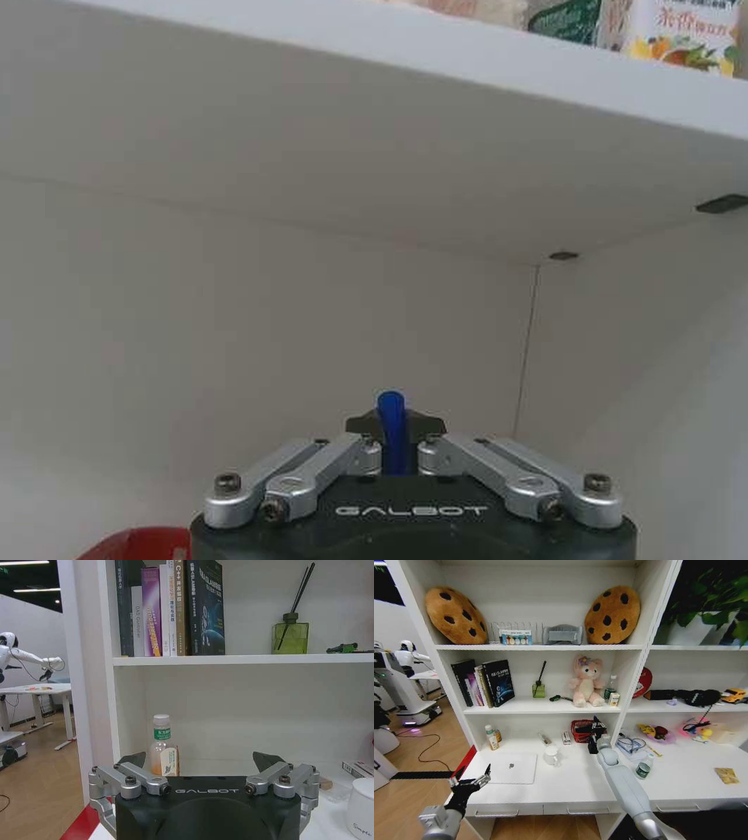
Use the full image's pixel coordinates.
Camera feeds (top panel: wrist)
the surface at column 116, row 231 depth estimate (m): 0.36
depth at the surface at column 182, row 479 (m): 0.35
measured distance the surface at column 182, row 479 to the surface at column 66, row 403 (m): 0.09
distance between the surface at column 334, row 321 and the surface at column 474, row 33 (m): 0.25
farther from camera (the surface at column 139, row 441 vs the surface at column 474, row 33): surface at column 139, row 441
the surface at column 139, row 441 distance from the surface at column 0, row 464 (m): 0.09
